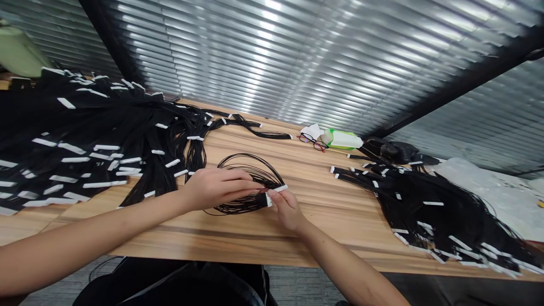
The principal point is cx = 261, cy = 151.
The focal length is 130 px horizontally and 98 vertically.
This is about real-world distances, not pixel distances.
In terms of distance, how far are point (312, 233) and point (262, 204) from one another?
4.33 inches

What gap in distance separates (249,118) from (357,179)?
0.493 meters

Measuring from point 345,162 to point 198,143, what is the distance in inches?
20.53

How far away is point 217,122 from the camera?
45.8 cm

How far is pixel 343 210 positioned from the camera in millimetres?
356

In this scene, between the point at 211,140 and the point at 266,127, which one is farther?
the point at 266,127

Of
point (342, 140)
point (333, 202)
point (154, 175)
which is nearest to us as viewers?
point (154, 175)

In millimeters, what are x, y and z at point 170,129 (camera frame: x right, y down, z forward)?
(-252, -81, 370)

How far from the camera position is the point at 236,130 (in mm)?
485

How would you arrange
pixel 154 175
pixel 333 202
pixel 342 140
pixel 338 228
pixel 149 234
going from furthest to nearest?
pixel 342 140
pixel 333 202
pixel 338 228
pixel 154 175
pixel 149 234

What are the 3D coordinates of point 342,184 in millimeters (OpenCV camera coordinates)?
(255, 135, 420)

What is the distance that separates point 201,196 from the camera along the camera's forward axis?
0.181 m

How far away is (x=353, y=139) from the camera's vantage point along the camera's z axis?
528 mm

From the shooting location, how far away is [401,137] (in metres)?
0.730

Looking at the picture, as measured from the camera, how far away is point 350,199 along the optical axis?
0.389 m

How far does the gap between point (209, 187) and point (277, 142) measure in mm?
352

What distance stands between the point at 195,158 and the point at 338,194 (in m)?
0.424

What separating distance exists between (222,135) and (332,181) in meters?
0.402

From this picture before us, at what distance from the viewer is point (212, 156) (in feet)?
1.235

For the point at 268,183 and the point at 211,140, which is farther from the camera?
the point at 211,140

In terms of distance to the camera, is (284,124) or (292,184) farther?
(284,124)

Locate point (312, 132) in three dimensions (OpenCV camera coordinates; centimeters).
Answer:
(20.9, -10.7, 55.3)

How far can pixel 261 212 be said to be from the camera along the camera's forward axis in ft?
0.986
